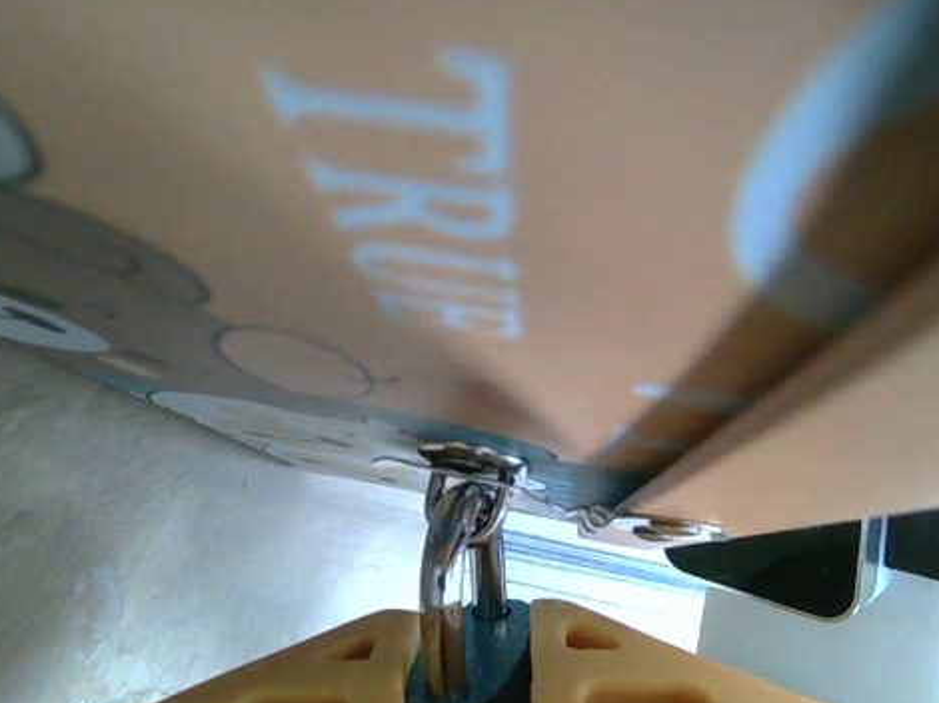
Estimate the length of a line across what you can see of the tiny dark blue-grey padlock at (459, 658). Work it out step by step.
True span ≈ 1.1 cm
Edge pixels: (418, 658), (528, 658)
Apparent span = 528 − 418 = 110 px
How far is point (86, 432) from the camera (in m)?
0.089
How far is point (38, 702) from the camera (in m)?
0.089
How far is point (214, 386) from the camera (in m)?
0.084
